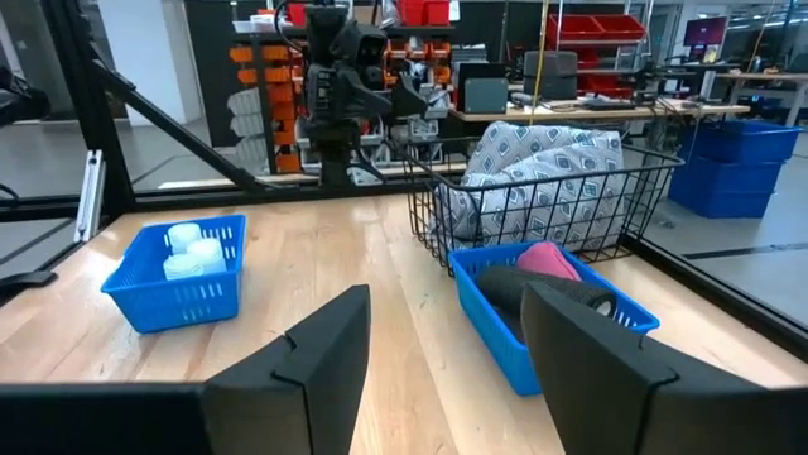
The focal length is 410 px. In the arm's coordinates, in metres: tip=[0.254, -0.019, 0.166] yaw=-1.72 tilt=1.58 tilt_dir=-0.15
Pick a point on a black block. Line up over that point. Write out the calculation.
Black block: at (530, 293)
Where the gripper would land: below the picture
Error right in the picture ≈ 0.019 m
Error up in the picture ≈ -0.008 m (measured in the arm's xy plane; from this camera angle, the point appears above the landing spot)
Picture right, in the arm's axes = (cos(yaw), sin(yaw)) = (cos(-1.72), sin(-1.72)) = (-0.149, -0.989)
Picture up, in the arm's axes = (-sin(yaw), cos(yaw)) = (0.989, -0.149)
Move = error right × picture right + error up × picture up = 0.019 × (-0.149, -0.989) + (-0.008) × (0.989, -0.149) = (-0.011, -0.018) m
Target = tip + move = (0.254, -0.019) + (-0.011, -0.018) = (0.243, -0.037) m
Length of the move = √((-0.011)² + (-0.018)²) = 0.021 m
Lined up already (within 0.02 m)? 0.021 ≥ 0.02, so no
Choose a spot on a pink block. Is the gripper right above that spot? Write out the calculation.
Pink block: at (549, 258)
Where the gripper would land: below the picture
Error right in the picture ≈ 0.117 m
Error up in the picture ≈ 0.245 m
Picture right, in the arm's axes = (cos(yaw), sin(yaw)) = (cos(-1.72), sin(-1.72)) = (-0.149, -0.989)
Picture up, in the arm's axes = (-sin(yaw), cos(yaw)) = (0.989, -0.149)
Move = error right × picture right + error up × picture up = 0.117 × (-0.149, -0.989) + 0.245 × (0.989, -0.149) = (0.225, -0.152) m
Target = tip + move = (0.254, -0.019) + (0.225, -0.152) = (0.479, -0.171) m
Length of the move = √(0.225² + (-0.152)²) = 0.272 m
Lined up (within 0.02 m)? 0.272 ≥ 0.02, so no
